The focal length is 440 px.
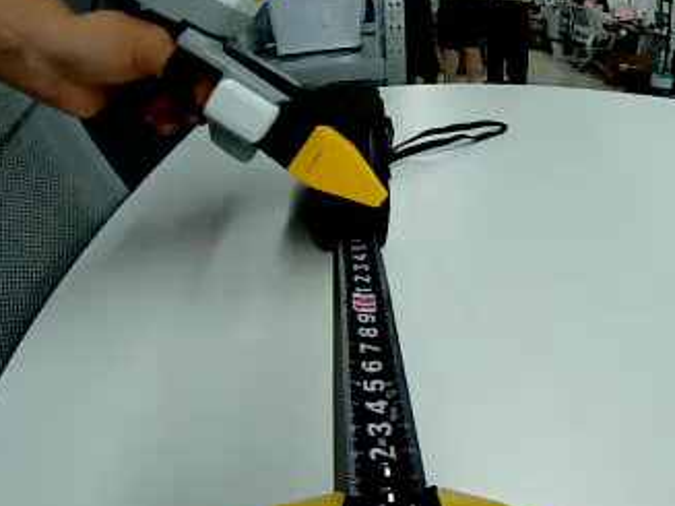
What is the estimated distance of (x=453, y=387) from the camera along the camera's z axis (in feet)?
0.528

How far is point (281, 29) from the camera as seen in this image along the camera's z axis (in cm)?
112.1

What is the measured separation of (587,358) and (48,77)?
0.312 meters

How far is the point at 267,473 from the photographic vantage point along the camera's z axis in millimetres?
139

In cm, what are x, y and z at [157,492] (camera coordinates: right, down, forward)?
(-7.0, 8.6, 13.5)

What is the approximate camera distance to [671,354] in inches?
5.97

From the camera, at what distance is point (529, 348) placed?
0.171 m

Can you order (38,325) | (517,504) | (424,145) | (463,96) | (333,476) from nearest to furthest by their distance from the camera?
(517,504) → (333,476) → (38,325) → (424,145) → (463,96)

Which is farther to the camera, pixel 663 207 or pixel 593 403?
pixel 663 207

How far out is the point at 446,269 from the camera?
0.225 meters

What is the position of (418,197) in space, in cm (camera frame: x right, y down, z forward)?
(5.5, -3.9, 29.6)

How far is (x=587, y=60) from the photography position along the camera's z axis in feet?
12.790

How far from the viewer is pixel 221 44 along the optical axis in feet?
0.714

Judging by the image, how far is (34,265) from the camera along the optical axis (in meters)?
0.285

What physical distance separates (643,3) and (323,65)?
5596mm

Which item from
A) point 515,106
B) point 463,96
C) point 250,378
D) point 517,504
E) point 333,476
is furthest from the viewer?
point 463,96

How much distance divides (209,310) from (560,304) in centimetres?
17.8

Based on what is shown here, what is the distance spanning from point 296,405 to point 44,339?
17.2 cm

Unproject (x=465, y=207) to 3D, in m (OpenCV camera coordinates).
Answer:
(0.084, -0.031, 0.279)

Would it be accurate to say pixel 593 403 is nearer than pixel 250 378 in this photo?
Yes

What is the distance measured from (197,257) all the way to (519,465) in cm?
21.9

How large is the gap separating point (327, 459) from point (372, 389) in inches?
1.19
